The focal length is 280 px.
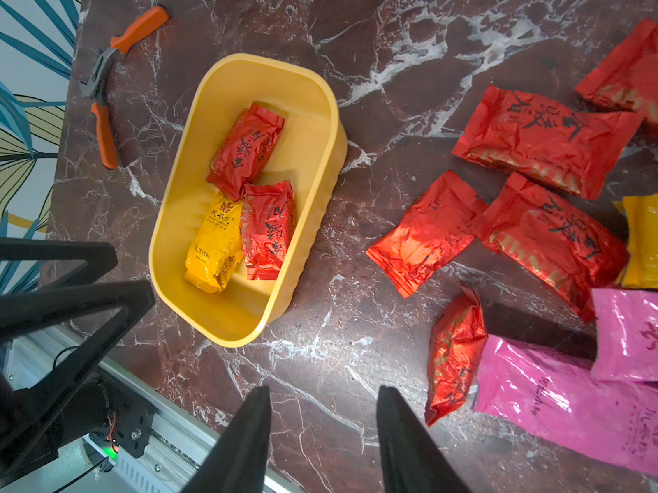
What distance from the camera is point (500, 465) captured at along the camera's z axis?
0.773 feet

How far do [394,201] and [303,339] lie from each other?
0.165 metres

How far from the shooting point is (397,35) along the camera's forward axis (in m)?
0.269

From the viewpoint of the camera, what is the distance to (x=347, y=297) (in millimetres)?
285

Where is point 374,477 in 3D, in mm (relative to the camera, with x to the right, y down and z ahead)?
(43, 209, 273)

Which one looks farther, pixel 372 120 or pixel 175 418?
pixel 175 418

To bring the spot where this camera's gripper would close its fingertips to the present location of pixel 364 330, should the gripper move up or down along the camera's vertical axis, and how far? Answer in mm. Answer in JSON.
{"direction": "down", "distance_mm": 29}

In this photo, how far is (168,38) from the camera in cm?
38.3

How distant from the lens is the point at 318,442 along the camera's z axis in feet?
0.967

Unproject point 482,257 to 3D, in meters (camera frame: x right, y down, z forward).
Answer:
(0.132, 0.009, 0.243)

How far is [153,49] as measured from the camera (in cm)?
39.5

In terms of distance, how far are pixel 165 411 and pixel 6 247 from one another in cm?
32.0

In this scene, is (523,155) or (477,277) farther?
(477,277)

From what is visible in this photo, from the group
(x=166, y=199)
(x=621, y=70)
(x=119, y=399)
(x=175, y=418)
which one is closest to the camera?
(x=621, y=70)

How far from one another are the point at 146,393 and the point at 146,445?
65mm

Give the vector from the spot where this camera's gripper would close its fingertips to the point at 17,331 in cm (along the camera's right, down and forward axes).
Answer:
(-11.5, -2.0, 0.5)

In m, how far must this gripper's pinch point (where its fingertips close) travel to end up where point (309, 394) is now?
0.226

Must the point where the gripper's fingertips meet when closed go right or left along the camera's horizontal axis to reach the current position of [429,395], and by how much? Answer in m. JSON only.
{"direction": "right", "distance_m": 0.078}

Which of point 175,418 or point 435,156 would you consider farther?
point 175,418

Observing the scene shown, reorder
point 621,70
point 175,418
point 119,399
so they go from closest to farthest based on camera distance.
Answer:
point 621,70
point 175,418
point 119,399

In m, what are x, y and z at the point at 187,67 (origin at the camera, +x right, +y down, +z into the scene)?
(-0.193, -0.228, 0.369)

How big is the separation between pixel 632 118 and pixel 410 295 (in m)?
0.185

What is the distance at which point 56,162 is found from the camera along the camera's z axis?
48.4 centimetres

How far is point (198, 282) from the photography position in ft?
0.997

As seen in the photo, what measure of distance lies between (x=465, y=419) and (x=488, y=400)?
0.052 meters

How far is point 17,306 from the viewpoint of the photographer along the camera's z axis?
10.1 cm

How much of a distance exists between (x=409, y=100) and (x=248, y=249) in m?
0.209
